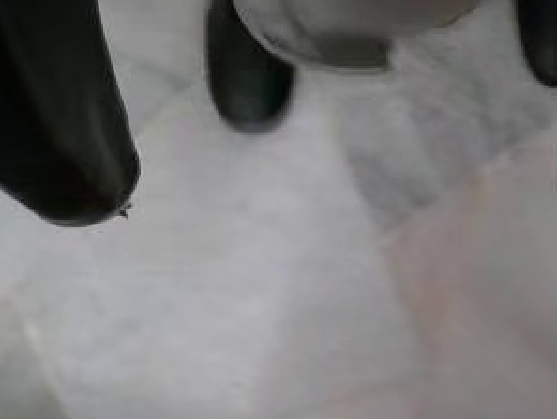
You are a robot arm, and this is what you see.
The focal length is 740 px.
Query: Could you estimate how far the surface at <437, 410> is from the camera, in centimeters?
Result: Around 63.8 centimeters.
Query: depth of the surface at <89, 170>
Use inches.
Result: The depth is 3.5 inches.
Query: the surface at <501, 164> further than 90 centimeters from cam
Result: No.
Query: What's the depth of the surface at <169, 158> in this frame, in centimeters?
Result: Close to 60.4 centimeters.
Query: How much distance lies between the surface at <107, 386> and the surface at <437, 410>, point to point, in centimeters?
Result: Looks like 28.3 centimeters.
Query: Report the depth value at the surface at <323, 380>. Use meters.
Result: Depth: 0.628 meters.
